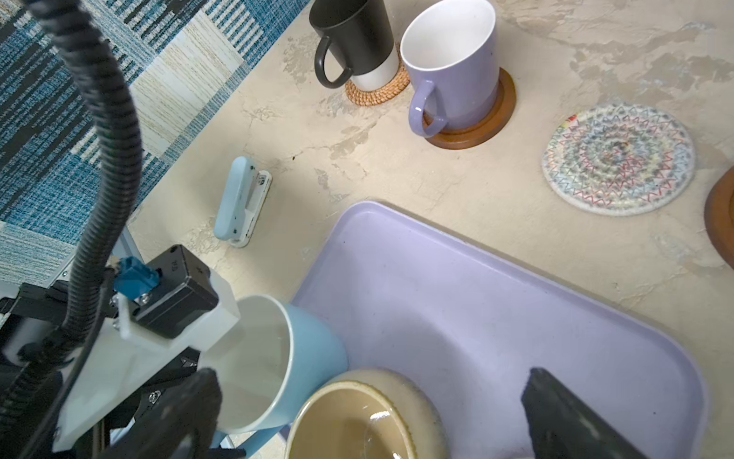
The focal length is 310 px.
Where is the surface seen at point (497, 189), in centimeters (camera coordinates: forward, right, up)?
(30.5, 12.8, 3.8)

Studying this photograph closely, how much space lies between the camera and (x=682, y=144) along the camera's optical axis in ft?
0.805

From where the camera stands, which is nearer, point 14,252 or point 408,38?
point 408,38

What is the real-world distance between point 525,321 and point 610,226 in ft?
0.330

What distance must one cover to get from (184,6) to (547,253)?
667 mm

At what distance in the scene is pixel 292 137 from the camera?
0.464m

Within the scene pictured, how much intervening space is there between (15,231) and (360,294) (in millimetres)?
621

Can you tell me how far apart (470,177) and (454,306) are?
4.85 inches

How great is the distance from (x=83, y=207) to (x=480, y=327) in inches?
27.55

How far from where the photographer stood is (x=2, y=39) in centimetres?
42.8

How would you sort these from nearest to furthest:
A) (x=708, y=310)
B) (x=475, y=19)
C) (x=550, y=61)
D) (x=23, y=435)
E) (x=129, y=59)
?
(x=23, y=435), (x=708, y=310), (x=475, y=19), (x=550, y=61), (x=129, y=59)

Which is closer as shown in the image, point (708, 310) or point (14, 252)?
point (708, 310)

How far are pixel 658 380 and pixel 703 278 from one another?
0.076 meters

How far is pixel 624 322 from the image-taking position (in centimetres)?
22.2

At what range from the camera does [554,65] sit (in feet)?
1.074

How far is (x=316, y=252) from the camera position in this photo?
0.367m

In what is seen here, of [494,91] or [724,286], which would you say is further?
[494,91]

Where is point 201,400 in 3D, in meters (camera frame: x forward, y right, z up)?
(0.090, -0.045, -0.044)

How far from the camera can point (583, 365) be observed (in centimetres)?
22.8

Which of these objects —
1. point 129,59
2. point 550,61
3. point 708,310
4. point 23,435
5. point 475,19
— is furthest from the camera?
point 129,59

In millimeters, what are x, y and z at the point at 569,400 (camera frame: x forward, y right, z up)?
(80, 50, -39)

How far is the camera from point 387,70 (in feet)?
1.303

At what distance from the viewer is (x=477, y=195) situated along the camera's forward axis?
12.21 inches
